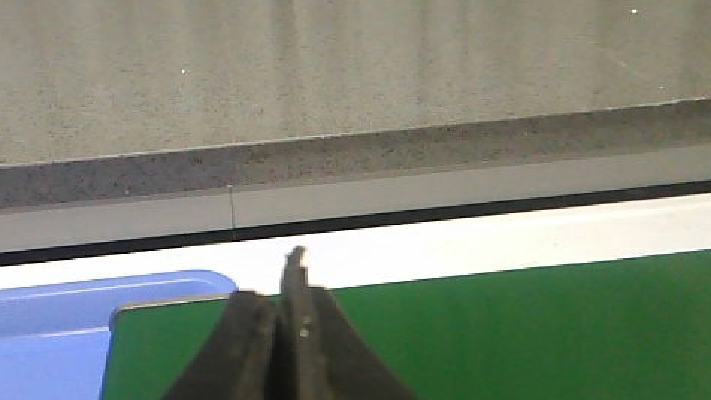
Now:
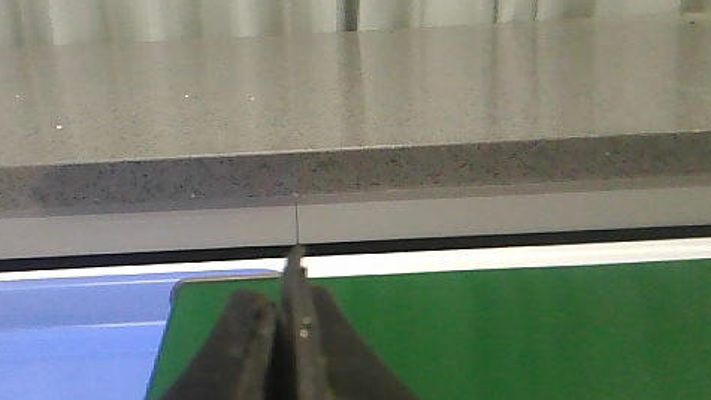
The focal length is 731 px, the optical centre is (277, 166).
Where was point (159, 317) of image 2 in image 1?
[100, 324]
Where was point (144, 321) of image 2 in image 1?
[85, 328]
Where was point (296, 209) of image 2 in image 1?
[231, 196]
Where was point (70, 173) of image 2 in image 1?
out of view
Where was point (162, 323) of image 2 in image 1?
[104, 334]
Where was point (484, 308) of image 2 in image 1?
[406, 328]
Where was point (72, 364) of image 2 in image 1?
[17, 382]
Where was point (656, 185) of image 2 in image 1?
[571, 159]
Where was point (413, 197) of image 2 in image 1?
[343, 181]
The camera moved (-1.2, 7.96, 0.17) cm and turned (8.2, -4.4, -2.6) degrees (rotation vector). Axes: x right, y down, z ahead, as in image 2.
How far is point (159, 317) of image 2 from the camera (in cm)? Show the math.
In image 1: (100, 324)
Lens distortion: small
With the camera's turn undone = (100, 324) rotated by (-8.2, 4.4, 2.6) degrees = (143, 427)
Disparity in y = 427 - 317 = 110 px
Pixels from centre = 427 - 166 = 261 px
Depth = (focal length × move down - pixels from centre × move ahead) / disparity = (731 × 7.96 - 261 × 0.17) / 110 = (5818.76 - 44.37) / 110 = 5774.39 / 110 = 52.5 cm
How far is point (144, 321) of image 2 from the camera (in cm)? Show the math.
In image 1: (85, 328)
Lens distortion: small
With the camera's turn undone = (85, 328) rotated by (-8.2, 4.4, 2.6) degrees = (128, 430)
Disparity in y = 430 - 321 = 109 px
Pixels from centre = 430 - 166 = 264 px
Depth = (focal length × move down - pixels from centre × move ahead) / disparity = (731 × 7.96 - 264 × 0.17) / 109 = (5818.76 - 44.88) / 109 = 5773.88 / 109 = 53.0 cm
